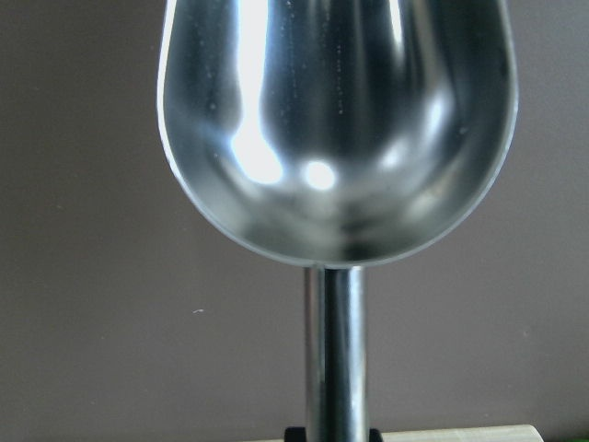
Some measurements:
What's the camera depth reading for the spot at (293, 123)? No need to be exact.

0.13 m

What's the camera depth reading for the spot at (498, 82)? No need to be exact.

0.13 m

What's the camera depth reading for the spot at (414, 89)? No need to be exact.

0.13 m

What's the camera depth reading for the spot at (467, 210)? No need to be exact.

0.12 m

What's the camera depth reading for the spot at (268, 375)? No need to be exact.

0.26 m

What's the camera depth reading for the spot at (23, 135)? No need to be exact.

0.21 m

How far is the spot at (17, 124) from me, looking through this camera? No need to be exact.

0.21 m

